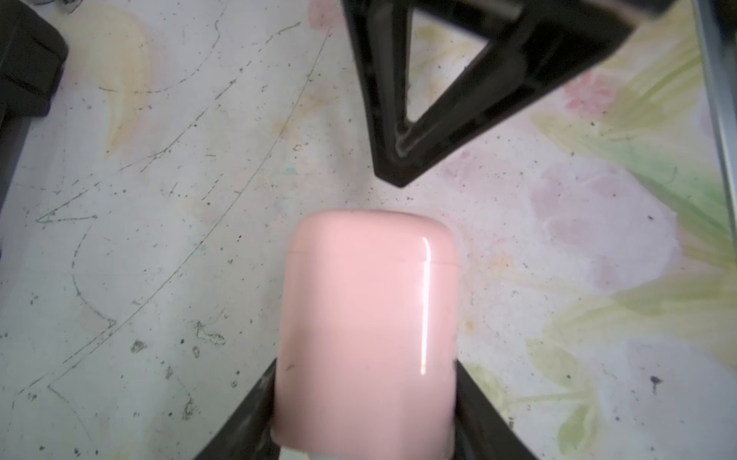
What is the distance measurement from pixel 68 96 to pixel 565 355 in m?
0.381

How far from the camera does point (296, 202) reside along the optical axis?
167 mm

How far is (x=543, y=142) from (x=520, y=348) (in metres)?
0.112

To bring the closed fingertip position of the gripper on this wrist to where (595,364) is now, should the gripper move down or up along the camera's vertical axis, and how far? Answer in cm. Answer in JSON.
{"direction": "down", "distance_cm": 1.8}

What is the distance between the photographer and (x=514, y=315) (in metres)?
0.142

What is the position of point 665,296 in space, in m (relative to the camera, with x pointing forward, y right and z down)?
(0.135, 0.158, 0.036)

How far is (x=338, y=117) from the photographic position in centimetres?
17.3

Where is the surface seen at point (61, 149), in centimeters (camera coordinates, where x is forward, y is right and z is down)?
(19.6, -23.0, -5.2)

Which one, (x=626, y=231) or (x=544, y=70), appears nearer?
(x=544, y=70)

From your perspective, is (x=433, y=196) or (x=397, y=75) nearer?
(x=397, y=75)

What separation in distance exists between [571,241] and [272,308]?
6.98 inches

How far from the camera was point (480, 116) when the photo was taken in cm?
7.8

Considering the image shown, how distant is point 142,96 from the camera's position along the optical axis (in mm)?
195

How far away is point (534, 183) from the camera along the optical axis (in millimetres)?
152

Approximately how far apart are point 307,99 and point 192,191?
0.099 meters

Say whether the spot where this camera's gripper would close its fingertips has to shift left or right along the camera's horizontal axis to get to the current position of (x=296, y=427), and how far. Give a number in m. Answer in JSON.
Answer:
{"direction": "left", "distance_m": 0.018}

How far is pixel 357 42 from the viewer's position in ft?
0.239

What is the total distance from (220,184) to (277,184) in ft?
0.134

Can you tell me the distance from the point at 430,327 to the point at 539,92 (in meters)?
0.063

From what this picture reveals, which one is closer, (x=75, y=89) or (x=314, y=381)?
(x=314, y=381)

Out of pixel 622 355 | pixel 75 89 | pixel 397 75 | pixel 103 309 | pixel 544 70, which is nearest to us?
pixel 544 70

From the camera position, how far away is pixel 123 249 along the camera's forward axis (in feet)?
0.579

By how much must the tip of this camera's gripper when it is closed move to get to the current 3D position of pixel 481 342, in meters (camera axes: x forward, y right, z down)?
(0.046, 0.064, 0.011)

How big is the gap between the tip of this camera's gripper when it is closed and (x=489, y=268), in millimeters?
93

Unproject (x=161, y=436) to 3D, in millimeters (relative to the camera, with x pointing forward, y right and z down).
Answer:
(154, -120, 119)

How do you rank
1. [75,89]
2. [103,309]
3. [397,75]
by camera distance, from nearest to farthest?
[397,75] < [103,309] < [75,89]

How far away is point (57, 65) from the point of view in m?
0.201
